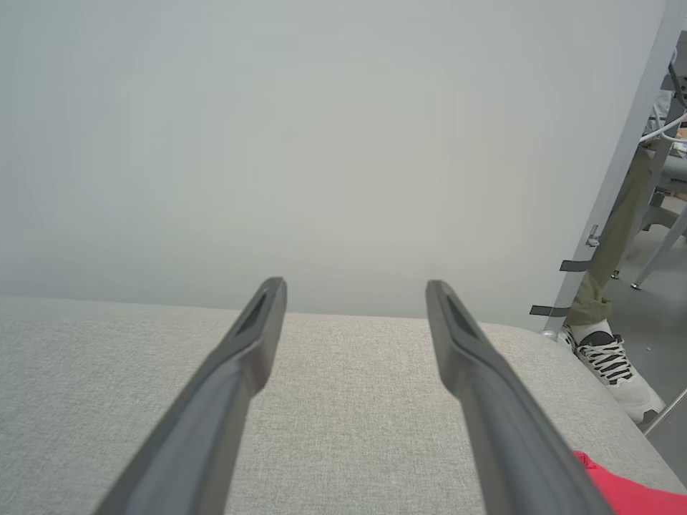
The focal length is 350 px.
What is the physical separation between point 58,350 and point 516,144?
2.034 feet

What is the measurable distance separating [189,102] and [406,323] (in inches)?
17.72

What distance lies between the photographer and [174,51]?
487 mm

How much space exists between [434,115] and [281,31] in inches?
9.33

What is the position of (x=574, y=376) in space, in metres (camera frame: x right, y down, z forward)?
(0.262, 0.135, 0.394)

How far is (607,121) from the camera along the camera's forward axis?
476 millimetres

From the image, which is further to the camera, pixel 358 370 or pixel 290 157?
pixel 290 157

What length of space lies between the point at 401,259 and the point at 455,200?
0.133m

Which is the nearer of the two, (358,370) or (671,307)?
(358,370)

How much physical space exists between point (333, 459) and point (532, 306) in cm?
50.4

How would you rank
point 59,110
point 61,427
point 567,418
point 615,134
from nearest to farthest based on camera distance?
point 61,427
point 567,418
point 615,134
point 59,110

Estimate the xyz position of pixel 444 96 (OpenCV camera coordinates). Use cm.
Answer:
(13.9, -22.4, 48.2)

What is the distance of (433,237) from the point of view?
0.582m

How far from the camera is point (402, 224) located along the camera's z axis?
576mm

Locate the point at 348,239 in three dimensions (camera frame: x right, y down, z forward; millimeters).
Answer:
(9, -30, 599)

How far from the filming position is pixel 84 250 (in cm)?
66.5

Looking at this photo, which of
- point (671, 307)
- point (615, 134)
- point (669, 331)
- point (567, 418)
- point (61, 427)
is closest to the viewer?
point (61, 427)

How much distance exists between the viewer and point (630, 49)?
43.4 cm

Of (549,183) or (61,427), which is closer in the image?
(61,427)

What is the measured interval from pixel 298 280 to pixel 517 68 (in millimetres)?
469

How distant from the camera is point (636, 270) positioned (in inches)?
61.60

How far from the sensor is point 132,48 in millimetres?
490

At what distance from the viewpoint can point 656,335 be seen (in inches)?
46.20
